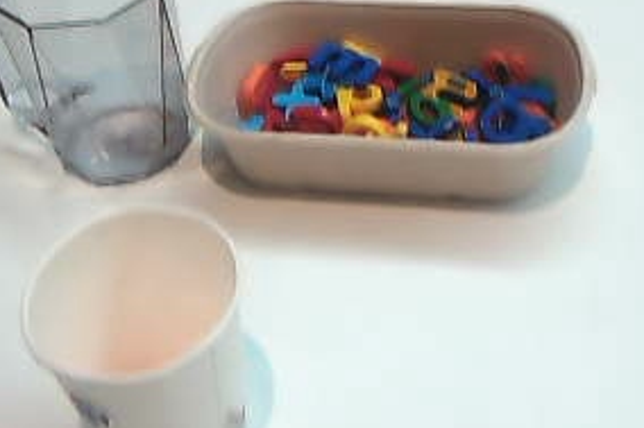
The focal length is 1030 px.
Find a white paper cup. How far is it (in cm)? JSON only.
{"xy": [130, 306], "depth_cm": 38.1}
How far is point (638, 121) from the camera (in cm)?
51.1
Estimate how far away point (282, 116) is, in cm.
50.8
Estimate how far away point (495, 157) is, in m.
0.436
